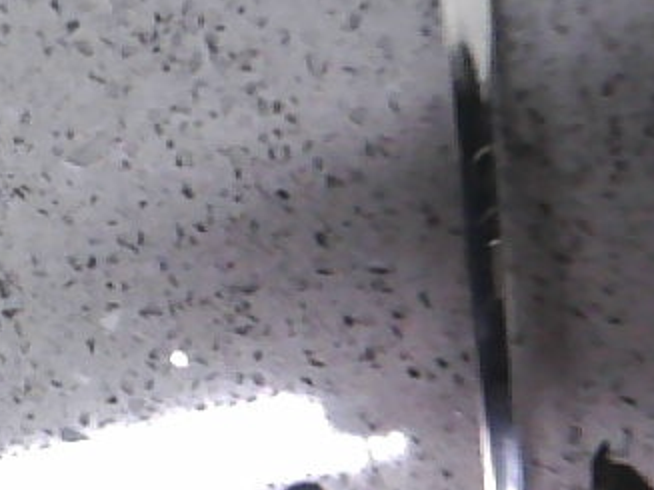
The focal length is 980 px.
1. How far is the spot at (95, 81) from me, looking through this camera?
Its depth is about 17.5 centimeters.
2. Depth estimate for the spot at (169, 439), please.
It's 18.0 centimeters away.
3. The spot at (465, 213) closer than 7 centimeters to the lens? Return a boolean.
false
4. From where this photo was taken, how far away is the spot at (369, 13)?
It's about 16.9 centimeters away.
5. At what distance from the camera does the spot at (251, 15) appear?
17.1 centimeters from the camera.
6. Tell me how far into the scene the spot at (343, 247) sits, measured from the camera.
The spot at (343, 247) sits about 17.3 centimeters away.
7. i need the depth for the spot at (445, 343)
I'd say 17.3 centimeters.
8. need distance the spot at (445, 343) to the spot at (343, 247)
2.5 centimeters or so.
